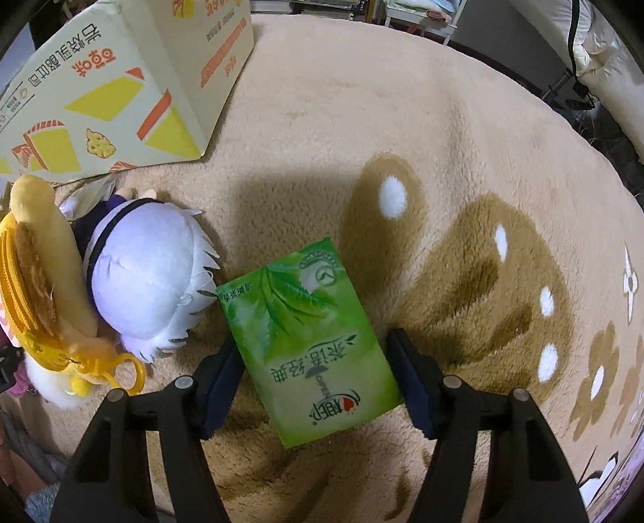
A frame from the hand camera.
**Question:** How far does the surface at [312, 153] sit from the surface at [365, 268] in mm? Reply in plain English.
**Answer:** Just about 69 millimetres.

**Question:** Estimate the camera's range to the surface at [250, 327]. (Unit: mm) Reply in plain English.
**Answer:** Its depth is about 88 millimetres.

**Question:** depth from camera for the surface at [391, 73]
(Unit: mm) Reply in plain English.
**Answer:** Roughly 153 millimetres from the viewpoint.

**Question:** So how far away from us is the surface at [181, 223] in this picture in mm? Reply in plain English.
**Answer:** I'd say 98 millimetres.

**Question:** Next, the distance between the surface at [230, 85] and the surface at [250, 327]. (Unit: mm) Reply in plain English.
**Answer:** 151 millimetres or so.

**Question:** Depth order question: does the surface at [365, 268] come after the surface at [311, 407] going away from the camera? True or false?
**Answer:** True.

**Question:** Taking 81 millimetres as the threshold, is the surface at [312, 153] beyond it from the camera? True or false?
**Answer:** True.

